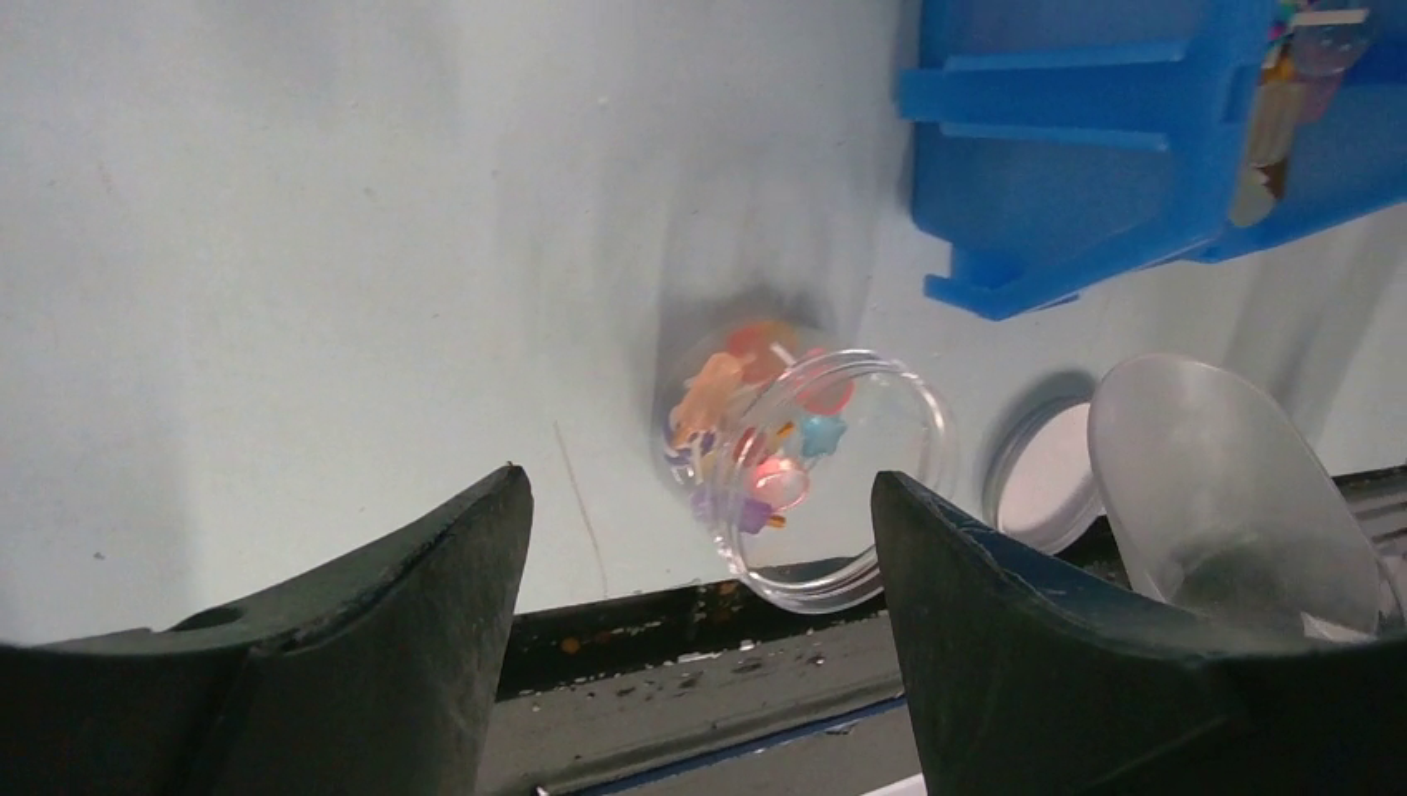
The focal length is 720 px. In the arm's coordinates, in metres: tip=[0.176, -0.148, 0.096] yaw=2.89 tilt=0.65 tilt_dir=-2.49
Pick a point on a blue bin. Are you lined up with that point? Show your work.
Blue bin: at (1077, 100)
Going straight down, the gripper lands at: (574, 356)
Error right in the image ≈ 0.113 m
Error up in the image ≈ 0.076 m
Image right, in the arm's axes = (cos(yaw), sin(yaw)) = (cos(2.89), sin(2.89)) = (-0.969, 0.249)
Image up, in the arm's axes = (-sin(yaw), cos(yaw)) = (-0.249, -0.969)
Move = error right · image right + error up · image up = 0.113 · (-0.969, 0.249) + 0.076 · (-0.249, -0.969) = (-0.128, -0.046) m
Target = tip + move = (0.176, -0.148) + (-0.128, -0.046) = (0.048, -0.194) m
Distance to move = √((-0.128)² + (-0.046)²) = 0.136 m
Lined up (within 0.02 m)? 0.136 ≥ 0.02, so no
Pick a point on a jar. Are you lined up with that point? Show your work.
Jar: at (754, 410)
Going straight down, the gripper lands at: (574, 356)
Error right in the image ≈ 0.043 m
Error up in the image ≈ -0.010 m
Image right, in the arm's axes = (cos(yaw), sin(yaw)) = (cos(2.89), sin(2.89)) = (-0.969, 0.249)
Image up, in the arm's axes = (-sin(yaw), cos(yaw)) = (-0.249, -0.969)
Move = error right · image right + error up · image up = 0.043 · (-0.969, 0.249) + (-0.010) · (-0.249, -0.969) = (-0.039, 0.020) m
Target = tip + move = (0.176, -0.148) + (-0.039, 0.020) = (0.137, -0.128) m
Distance to move = √((-0.039)² + 0.020²) = 0.044 m
Lined up (within 0.02 m)? 0.044 ≥ 0.02, so no
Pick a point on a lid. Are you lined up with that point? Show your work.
Lid: at (1042, 506)
Going straight down, the gripper lands at: (574, 356)
Error right in the image ≈ 0.237 m
Error up in the image ≈ -0.115 m
Image right, in the arm's axes = (cos(yaw), sin(yaw)) = (cos(2.89), sin(2.89)) = (-0.969, 0.249)
Image up, in the arm's axes = (-sin(yaw), cos(yaw)) = (-0.249, -0.969)
Move = error right · image right + error up · image up = 0.237 · (-0.969, 0.249) + (-0.115) · (-0.249, -0.969) = (-0.201, 0.170) m
Target = tip + move = (0.176, -0.148) + (-0.201, 0.170) = (-0.025, 0.022) m
Distance to move = √((-0.201)² + 0.170²) = 0.263 m
Lined up (within 0.02 m)? 0.263 ≥ 0.02, so no
